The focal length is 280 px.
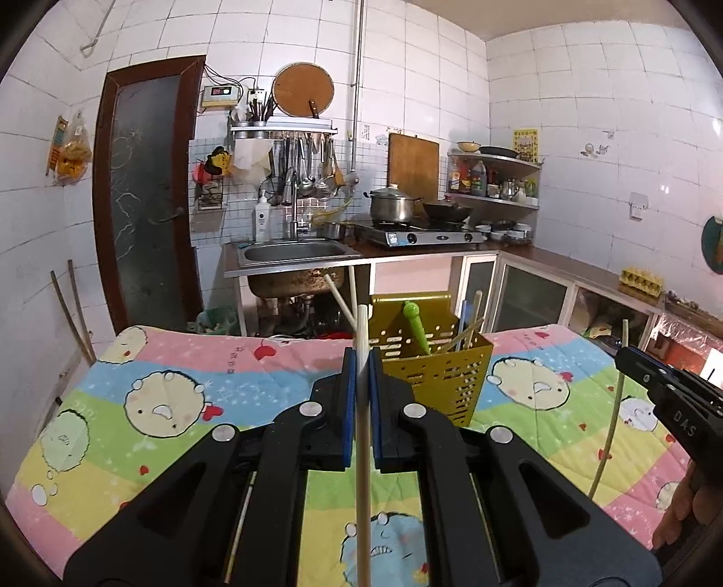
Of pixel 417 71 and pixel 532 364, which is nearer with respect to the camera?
pixel 532 364

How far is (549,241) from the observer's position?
1.752 meters

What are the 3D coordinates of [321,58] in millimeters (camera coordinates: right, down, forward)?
(-244, -1393, 1258)

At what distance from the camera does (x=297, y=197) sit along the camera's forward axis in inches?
55.92

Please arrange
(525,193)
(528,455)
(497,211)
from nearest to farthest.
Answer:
(528,455), (525,193), (497,211)

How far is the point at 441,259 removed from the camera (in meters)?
1.463

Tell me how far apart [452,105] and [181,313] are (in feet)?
7.898

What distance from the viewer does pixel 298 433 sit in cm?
6.7

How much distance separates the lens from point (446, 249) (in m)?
1.427

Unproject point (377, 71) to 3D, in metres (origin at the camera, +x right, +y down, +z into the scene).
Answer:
(0.105, -1.432, 1.440)

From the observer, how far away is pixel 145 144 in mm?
1016

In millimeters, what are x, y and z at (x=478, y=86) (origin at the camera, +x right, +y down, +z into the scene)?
(1030, -1774, 1825)

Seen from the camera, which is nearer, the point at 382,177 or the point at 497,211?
the point at 382,177

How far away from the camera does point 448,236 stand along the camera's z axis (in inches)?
57.41

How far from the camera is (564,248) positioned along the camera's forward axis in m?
1.643

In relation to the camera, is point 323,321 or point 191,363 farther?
point 323,321

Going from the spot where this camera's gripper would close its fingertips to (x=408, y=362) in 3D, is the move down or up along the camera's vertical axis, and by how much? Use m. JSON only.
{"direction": "down", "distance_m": 0.039}

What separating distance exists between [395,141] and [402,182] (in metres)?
0.284

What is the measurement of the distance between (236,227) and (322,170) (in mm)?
579

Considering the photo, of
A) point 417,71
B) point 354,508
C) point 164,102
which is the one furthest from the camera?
point 417,71

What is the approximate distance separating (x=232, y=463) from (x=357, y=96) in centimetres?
183.5

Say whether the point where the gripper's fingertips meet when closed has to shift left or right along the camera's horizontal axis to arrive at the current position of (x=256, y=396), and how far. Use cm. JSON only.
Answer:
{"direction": "left", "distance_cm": 14.9}

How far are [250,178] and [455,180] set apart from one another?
145.9 cm

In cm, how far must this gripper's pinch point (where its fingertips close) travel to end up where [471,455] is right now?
7.6

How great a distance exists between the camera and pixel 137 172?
41.29 inches

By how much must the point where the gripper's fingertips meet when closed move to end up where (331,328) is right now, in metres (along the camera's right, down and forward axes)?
(-0.168, 0.197, 1.434)

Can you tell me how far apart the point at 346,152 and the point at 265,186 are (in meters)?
0.529
